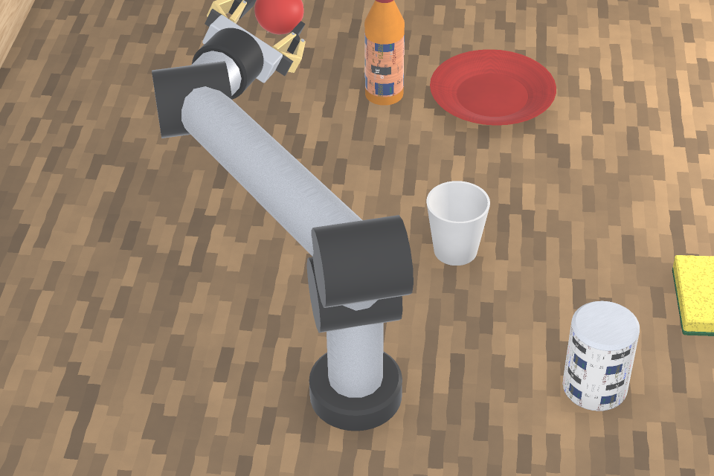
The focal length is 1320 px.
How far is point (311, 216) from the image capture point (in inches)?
52.19

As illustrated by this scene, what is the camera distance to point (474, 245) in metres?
1.646

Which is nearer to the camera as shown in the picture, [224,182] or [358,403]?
[358,403]

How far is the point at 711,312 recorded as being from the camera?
61.68 inches

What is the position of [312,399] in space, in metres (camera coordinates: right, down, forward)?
(-0.051, 0.183, 1.487)

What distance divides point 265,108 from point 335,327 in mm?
615

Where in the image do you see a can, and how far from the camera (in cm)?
(600, 355), 142.4 cm

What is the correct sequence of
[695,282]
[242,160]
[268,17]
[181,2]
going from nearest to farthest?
[242,160]
[695,282]
[268,17]
[181,2]

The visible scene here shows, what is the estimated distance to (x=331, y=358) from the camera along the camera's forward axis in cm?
144.3

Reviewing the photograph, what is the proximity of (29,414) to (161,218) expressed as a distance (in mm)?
348

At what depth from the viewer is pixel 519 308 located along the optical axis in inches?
63.40

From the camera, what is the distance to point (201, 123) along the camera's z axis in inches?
58.57

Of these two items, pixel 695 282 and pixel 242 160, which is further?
pixel 695 282

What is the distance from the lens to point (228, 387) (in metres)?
1.524

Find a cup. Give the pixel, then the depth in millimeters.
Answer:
(457, 207), 1676 millimeters

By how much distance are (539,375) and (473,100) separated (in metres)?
0.520

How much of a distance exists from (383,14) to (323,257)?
0.645 m

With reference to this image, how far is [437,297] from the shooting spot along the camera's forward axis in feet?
5.334

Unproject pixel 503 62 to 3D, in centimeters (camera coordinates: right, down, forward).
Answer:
(21.7, -26.2, 196.0)
